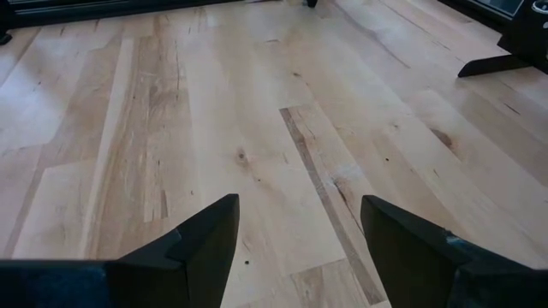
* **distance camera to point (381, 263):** 0.089 m.
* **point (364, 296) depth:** 0.167 m.
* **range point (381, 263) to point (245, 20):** 0.445 m.
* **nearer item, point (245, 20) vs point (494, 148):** Point (494, 148).
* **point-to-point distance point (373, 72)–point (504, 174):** 0.175 m.
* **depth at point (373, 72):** 0.336 m.
